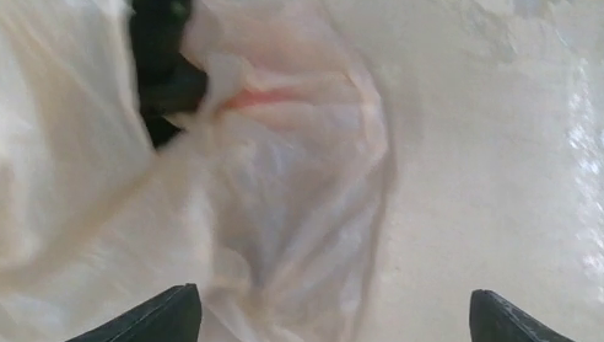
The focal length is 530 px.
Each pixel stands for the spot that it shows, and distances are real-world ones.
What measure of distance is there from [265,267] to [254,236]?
25 millimetres

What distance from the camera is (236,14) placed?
0.47m

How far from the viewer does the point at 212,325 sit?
0.41 m

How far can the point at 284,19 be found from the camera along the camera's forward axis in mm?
461

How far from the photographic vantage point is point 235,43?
1.521ft

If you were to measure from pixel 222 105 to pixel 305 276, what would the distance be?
0.14m

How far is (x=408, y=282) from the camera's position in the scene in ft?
1.27

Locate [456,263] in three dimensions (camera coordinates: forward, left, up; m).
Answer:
(0.381, -0.116, -0.069)

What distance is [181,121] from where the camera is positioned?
340 millimetres

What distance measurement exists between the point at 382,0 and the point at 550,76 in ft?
0.49

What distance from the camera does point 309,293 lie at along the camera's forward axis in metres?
0.40

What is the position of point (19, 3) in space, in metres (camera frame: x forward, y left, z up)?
(0.198, 0.097, 0.057)

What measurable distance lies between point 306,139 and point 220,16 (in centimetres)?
14.0

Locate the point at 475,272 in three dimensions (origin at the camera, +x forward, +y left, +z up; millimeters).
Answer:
(376, -129, -75)

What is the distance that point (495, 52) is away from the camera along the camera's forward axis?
0.41m

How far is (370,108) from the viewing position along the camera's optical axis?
425 mm

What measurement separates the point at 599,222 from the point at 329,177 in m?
0.21

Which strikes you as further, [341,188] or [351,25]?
[351,25]

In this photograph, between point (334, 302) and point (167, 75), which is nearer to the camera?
point (167, 75)

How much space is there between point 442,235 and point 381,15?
189 millimetres

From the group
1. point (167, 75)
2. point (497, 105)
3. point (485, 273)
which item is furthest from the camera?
point (497, 105)

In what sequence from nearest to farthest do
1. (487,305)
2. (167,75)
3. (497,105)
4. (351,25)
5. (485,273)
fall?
(487,305) → (167,75) → (485,273) → (497,105) → (351,25)

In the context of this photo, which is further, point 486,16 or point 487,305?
point 486,16
